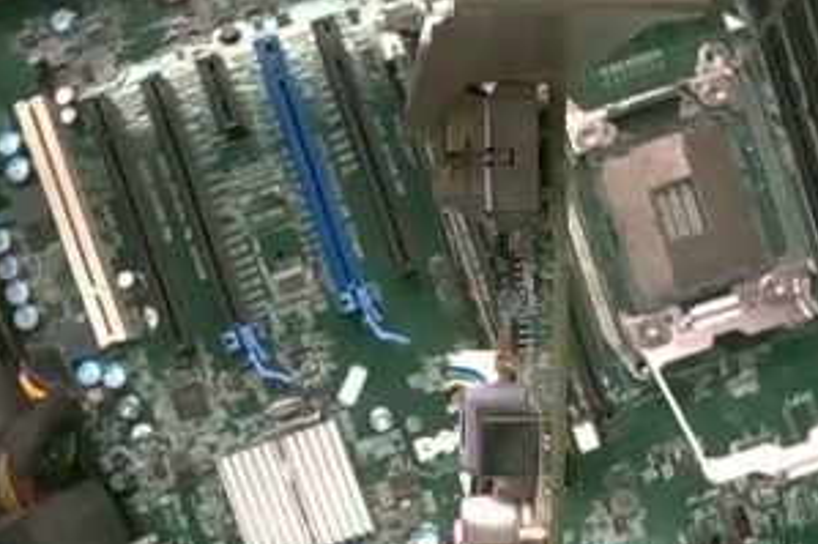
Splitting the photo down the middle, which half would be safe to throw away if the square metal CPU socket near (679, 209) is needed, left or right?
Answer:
Left
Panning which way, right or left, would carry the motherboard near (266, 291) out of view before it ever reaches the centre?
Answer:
Right
